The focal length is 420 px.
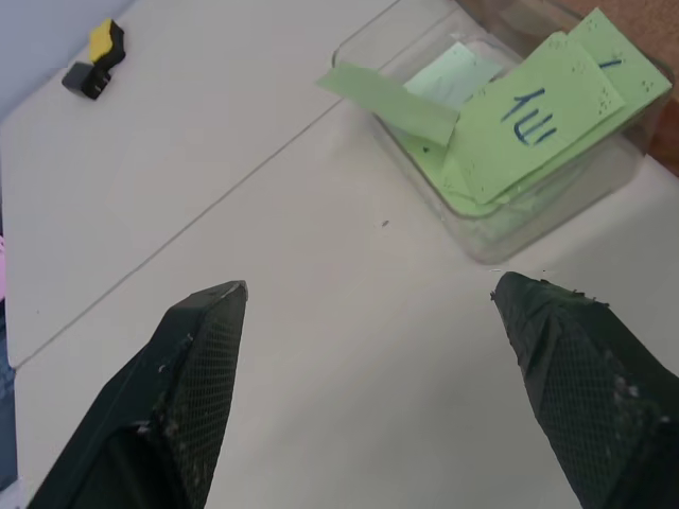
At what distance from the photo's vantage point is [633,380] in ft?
0.196

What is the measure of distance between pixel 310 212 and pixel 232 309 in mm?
192

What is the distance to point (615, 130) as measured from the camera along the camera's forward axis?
17.2 cm

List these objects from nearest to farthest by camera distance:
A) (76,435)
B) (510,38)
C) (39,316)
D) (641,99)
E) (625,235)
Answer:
(76,435) → (641,99) → (625,235) → (510,38) → (39,316)

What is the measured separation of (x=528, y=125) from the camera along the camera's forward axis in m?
0.195

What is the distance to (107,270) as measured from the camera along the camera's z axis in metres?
0.351

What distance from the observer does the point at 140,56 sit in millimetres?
479

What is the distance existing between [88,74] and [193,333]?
0.523 m

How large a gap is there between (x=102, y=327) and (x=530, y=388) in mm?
334

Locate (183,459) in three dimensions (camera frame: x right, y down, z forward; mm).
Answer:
(-24, 31, 62)

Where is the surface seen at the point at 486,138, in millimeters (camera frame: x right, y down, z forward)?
(74, -59, 209)

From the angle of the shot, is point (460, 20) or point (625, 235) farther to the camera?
point (460, 20)

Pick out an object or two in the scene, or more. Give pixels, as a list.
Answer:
- plain green note (386, 98)

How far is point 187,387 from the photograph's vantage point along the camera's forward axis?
0.064 metres

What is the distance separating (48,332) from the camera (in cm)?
35.7

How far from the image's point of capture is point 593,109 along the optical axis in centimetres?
17.4

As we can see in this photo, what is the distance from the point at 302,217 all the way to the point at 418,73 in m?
0.126

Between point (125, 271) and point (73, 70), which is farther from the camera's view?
point (73, 70)
